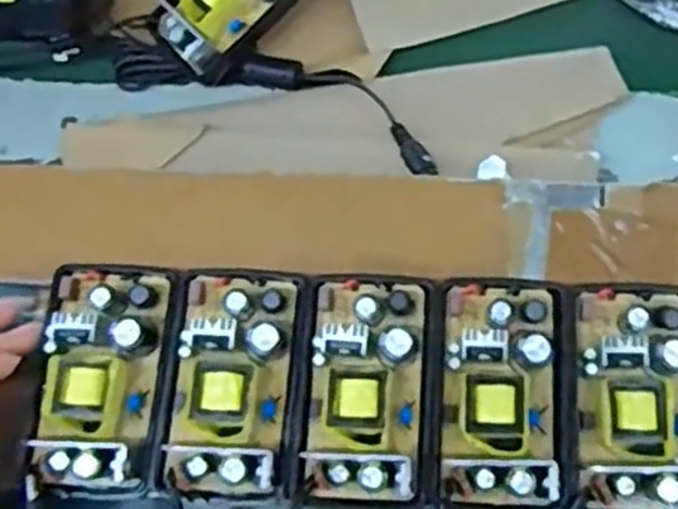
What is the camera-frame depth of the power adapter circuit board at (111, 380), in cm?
31.5
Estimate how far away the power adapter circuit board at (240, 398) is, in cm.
31.3
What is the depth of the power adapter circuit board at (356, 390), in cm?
31.1
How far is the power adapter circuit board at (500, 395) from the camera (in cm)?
31.1
